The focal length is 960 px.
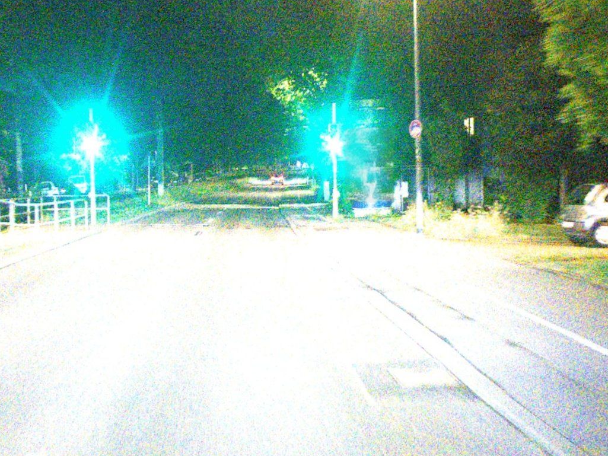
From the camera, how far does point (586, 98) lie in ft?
42.4

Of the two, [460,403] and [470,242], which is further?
[470,242]

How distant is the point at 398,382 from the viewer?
7.64m

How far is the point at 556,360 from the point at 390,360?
145 cm

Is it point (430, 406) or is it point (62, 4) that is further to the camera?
point (62, 4)

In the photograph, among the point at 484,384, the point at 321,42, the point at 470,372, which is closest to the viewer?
the point at 484,384

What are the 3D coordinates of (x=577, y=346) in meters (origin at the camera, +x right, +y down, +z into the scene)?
(2.37, 0.97, 8.55)

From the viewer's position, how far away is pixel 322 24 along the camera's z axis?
52.0 metres

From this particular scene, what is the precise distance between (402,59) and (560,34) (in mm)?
42590

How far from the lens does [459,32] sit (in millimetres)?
55883

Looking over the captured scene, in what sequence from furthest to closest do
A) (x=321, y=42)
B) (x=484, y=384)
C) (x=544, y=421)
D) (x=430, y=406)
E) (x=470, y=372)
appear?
(x=321, y=42) → (x=470, y=372) → (x=484, y=384) → (x=430, y=406) → (x=544, y=421)

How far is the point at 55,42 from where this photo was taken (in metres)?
62.8

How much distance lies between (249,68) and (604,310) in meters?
45.7

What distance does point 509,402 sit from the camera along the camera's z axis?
22.3ft

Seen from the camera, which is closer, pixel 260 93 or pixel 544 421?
pixel 544 421

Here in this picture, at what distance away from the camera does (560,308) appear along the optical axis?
1099cm

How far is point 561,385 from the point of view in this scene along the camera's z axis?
7.17 metres

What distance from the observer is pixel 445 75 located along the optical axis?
2194 inches

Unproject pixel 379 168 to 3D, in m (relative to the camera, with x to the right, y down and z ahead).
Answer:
(2.78, -2.11, 35.46)

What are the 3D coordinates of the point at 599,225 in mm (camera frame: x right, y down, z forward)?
(6257, -67, 20802)

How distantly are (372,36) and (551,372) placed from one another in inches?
1751

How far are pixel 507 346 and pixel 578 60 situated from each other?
5730mm

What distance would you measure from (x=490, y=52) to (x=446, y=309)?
52.1 metres
